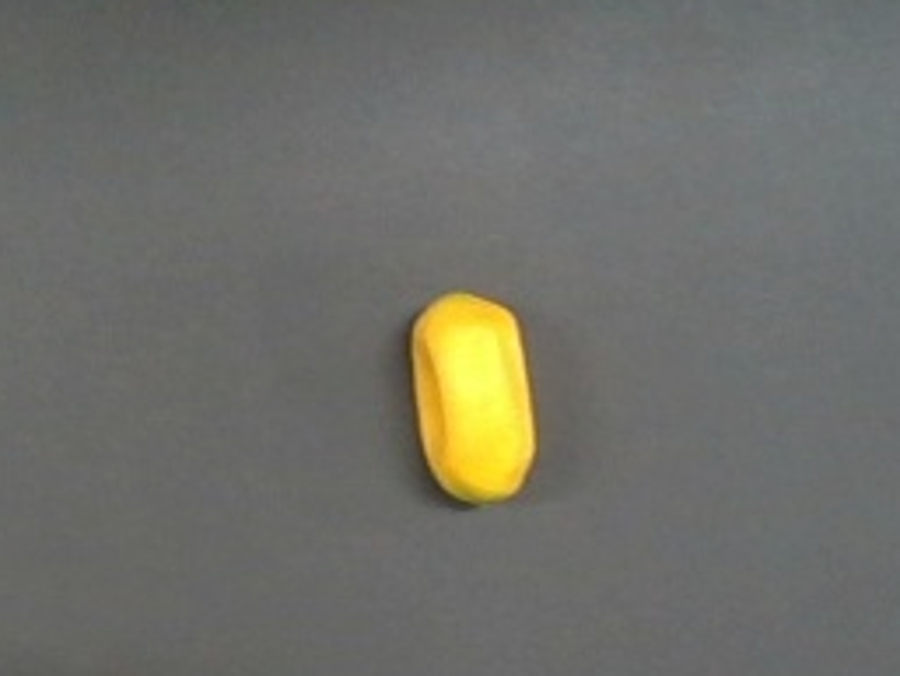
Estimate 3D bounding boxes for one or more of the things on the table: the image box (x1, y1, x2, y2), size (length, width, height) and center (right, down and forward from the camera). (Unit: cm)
yellow object: [410, 294, 536, 504], [7.9, 4.2, 4.6], [0.8, 2.4, 54.1] cm

